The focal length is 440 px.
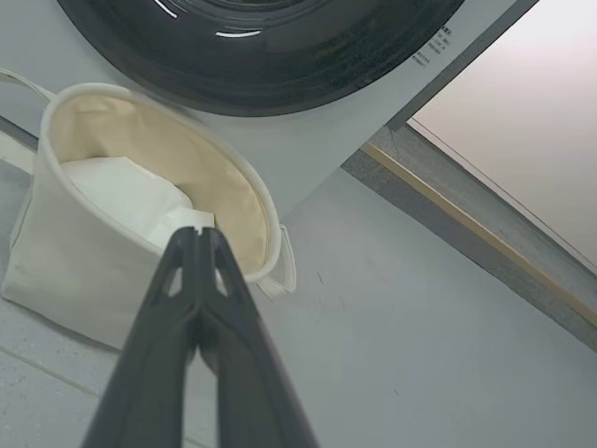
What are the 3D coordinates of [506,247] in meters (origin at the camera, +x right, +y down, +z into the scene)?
(0.690, 0.075, 1.635)

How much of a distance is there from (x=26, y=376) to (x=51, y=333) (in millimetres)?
60

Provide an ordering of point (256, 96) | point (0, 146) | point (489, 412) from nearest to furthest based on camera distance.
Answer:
point (0, 146)
point (256, 96)
point (489, 412)

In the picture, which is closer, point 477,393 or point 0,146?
point 0,146

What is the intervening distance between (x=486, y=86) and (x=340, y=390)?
1354mm

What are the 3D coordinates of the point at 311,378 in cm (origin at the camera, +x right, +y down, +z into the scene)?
(1.9, 25.9, 77.1)

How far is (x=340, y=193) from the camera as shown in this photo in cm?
127.6

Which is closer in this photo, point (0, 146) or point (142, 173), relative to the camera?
point (0, 146)

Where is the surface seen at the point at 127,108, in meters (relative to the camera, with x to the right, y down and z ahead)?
(-0.227, -0.154, 0.548)

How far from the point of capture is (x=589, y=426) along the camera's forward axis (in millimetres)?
1408

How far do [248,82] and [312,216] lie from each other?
0.610m

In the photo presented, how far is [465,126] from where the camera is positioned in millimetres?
1830

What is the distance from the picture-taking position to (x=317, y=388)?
0.771 meters

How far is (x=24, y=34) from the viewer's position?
1.704ft

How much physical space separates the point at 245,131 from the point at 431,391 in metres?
0.698

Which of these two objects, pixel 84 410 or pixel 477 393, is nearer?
pixel 84 410

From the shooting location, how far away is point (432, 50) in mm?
530

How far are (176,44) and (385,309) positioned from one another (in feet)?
2.548

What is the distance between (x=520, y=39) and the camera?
5.246 feet

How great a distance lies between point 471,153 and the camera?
1.914 metres

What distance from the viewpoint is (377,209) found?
1.369m

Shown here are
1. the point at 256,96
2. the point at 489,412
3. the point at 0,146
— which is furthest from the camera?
the point at 489,412

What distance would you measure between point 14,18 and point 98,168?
9.11 inches
